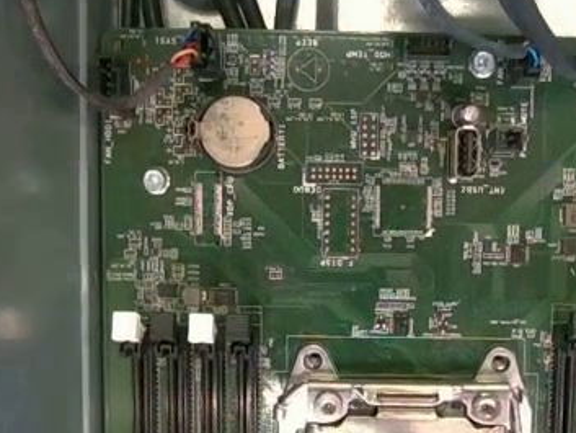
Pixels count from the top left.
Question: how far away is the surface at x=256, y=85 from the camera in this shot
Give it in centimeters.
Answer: I'd estimate 20 centimeters.

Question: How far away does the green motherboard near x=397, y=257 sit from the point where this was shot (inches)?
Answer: That's 8 inches.

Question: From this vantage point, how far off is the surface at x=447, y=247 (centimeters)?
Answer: 19 centimeters from the camera.

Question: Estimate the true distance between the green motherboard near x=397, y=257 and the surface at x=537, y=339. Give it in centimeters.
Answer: It comes to 5 centimeters.

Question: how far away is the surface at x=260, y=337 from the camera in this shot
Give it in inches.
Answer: 8 inches, roughly.

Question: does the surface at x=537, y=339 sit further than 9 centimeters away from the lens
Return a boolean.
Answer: True

